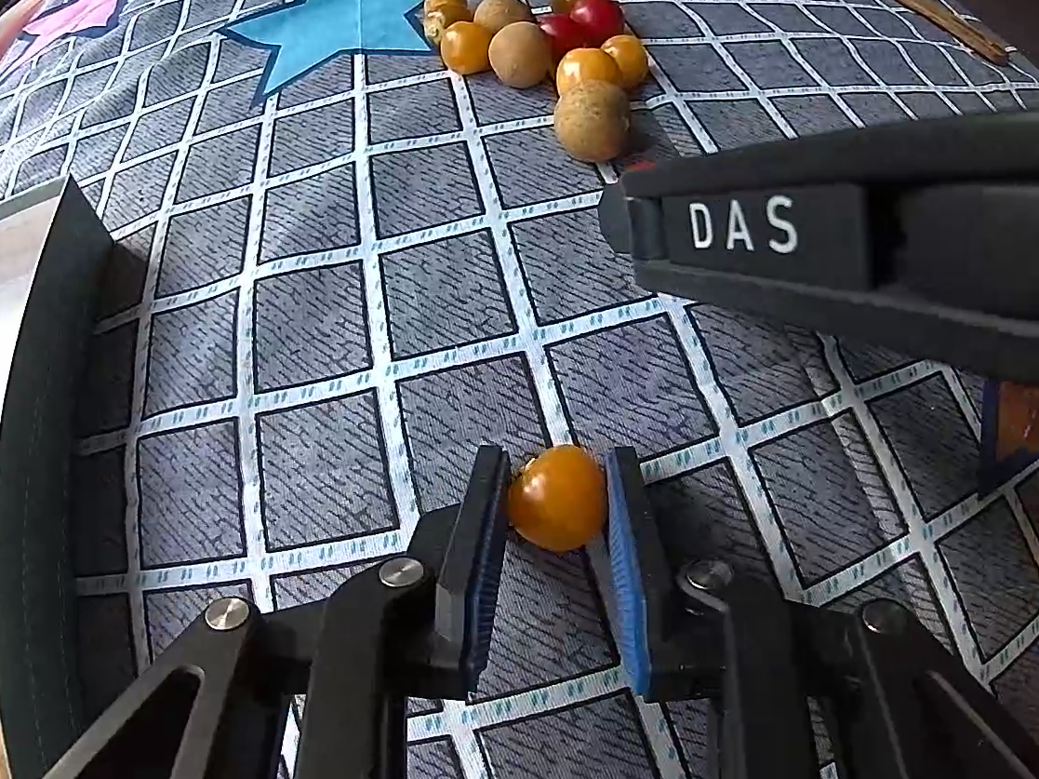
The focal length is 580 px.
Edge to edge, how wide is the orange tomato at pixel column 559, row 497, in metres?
approximately 0.021 m
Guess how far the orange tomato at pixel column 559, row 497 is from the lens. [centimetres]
approximately 10.7 cm
